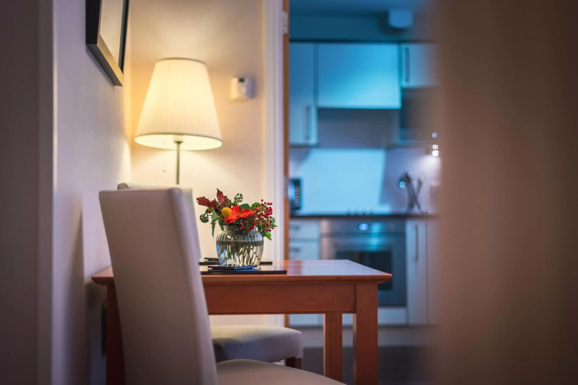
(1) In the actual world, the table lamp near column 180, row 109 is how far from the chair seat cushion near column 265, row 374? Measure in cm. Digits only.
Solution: 153
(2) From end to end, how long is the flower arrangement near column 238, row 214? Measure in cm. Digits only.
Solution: 29
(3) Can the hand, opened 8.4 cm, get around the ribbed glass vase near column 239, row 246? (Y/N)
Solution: N.
